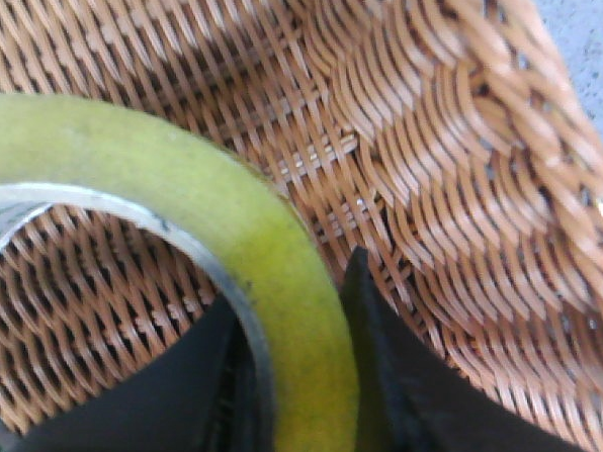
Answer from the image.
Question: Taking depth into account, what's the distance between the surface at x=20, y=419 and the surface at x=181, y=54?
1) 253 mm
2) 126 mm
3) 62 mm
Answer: 2

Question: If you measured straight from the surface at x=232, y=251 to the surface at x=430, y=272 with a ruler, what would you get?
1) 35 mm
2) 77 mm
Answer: 2

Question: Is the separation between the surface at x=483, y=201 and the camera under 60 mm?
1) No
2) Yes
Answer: 1

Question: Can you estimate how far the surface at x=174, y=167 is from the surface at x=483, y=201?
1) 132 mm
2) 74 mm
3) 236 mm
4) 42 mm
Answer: 2

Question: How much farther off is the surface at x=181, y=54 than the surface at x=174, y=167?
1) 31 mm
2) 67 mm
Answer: 2

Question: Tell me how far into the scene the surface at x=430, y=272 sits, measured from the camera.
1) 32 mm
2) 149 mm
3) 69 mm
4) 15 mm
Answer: 2

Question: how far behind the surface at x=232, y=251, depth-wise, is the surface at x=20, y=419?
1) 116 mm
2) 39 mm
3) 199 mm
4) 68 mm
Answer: 4

